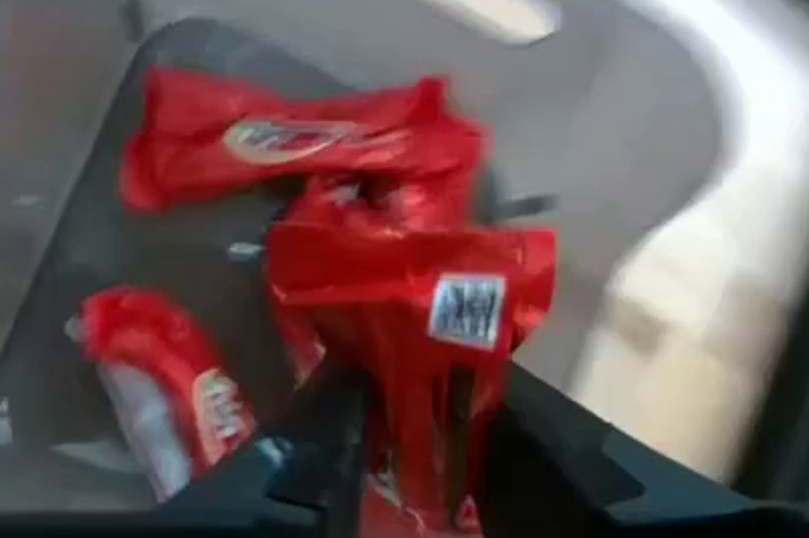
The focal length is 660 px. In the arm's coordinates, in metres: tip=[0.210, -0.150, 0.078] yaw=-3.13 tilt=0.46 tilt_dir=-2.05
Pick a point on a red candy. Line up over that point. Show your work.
Red candy: at (418, 321)
Spot straight below the gripper: (329, 345)
Gap right in the image ~ -0.009 m (as if seen from straight overhead; perspective puts the point's pixel right of the landing spot)
Gap up in the image ~ 0.011 m
Image right, in the arm's axes = (cos(yaw), sin(yaw)) = (cos(-3.13), sin(-3.13)) = (-1.000, -0.012)
Image up, in the arm's axes = (-sin(yaw), cos(yaw)) = (0.012, -1.000)
Move = gap right * image right + gap up * image up = -0.009 * (-1.000, -0.012) + 0.011 * (0.012, -1.000) = (0.009, -0.011) m
Target = tip + move = (0.210, -0.150) + (0.009, -0.011) = (0.219, -0.161) m
Distance to move = sqrt(0.009**2 + (-0.011)**2) = 0.014 m
Lined up already (within 0.02 m)? 0.014 < 0.02, so yes
